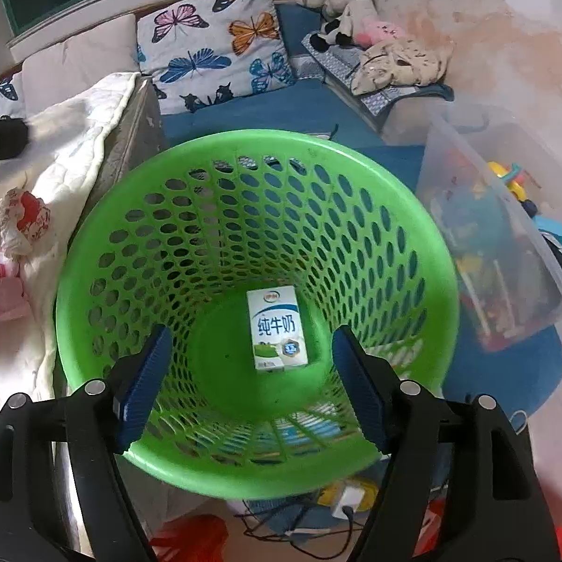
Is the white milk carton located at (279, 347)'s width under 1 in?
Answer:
Nope
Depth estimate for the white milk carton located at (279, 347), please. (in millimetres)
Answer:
330 mm
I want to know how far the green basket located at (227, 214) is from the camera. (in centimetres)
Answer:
30 cm
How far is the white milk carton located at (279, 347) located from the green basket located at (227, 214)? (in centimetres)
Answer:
17 cm
